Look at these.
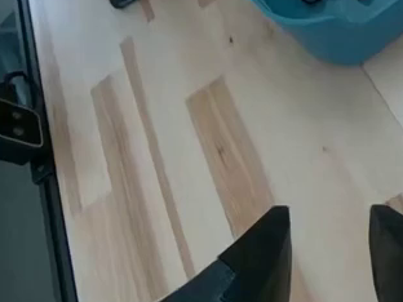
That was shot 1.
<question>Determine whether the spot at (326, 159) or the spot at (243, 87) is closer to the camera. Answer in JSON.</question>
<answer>{"estimate": "spot at (326, 159)"}</answer>
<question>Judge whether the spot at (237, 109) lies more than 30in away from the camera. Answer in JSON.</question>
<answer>{"estimate": false}</answer>
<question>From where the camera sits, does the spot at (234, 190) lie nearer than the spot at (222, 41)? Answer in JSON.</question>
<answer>{"estimate": true}</answer>
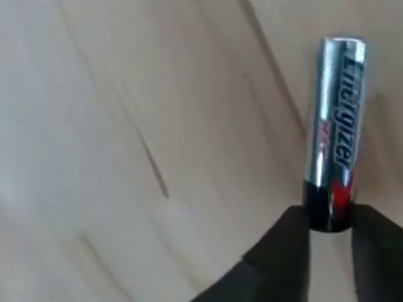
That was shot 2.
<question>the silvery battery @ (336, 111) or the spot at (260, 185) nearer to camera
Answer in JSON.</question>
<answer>{"estimate": "silvery battery @ (336, 111)"}</answer>
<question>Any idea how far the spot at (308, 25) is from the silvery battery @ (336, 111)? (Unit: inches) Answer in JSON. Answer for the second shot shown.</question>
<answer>{"estimate_in": 0.9}</answer>
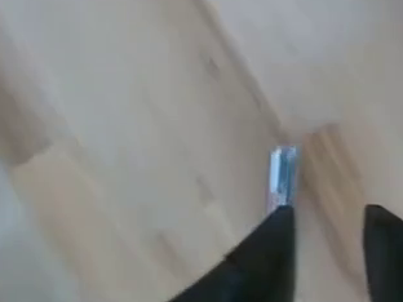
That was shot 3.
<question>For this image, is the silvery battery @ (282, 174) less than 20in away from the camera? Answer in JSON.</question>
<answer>{"estimate": true}</answer>
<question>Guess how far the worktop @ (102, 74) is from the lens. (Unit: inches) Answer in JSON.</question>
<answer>{"estimate_in": 8.3}</answer>
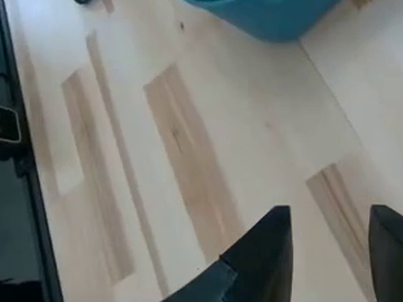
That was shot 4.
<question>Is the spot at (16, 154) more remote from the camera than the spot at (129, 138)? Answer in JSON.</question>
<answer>{"estimate": true}</answer>
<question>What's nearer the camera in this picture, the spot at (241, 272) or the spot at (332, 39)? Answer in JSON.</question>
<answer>{"estimate": "spot at (241, 272)"}</answer>
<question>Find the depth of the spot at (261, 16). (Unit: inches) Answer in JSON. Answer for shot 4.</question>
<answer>{"estimate_in": 9.7}</answer>
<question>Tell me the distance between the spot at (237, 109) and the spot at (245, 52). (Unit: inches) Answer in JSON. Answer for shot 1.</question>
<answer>{"estimate_in": 1.9}</answer>
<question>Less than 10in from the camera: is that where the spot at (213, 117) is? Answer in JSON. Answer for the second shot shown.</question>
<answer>{"estimate": true}</answer>
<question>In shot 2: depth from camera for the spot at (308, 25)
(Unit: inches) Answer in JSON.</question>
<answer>{"estimate_in": 4.0}</answer>
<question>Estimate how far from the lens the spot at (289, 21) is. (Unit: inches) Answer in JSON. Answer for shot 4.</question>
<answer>{"estimate_in": 10.2}</answer>
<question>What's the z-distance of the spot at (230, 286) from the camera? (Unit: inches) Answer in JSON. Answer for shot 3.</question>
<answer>{"estimate_in": 2.6}</answer>
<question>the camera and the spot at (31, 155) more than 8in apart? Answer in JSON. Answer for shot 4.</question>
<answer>{"estimate": true}</answer>
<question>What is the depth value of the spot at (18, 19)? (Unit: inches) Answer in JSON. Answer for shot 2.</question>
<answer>{"estimate_in": 4.9}</answer>
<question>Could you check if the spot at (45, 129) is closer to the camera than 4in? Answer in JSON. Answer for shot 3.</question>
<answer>{"estimate": false}</answer>
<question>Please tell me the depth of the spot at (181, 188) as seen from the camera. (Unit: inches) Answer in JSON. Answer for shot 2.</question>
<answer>{"estimate_in": 5.0}</answer>
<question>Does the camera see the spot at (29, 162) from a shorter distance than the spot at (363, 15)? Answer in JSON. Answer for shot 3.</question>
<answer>{"estimate": false}</answer>
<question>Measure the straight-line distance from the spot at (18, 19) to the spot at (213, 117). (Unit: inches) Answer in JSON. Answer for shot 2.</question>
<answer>{"estimate_in": 2.3}</answer>
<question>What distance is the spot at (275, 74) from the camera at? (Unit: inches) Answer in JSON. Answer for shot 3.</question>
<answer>{"estimate_in": 7.3}</answer>
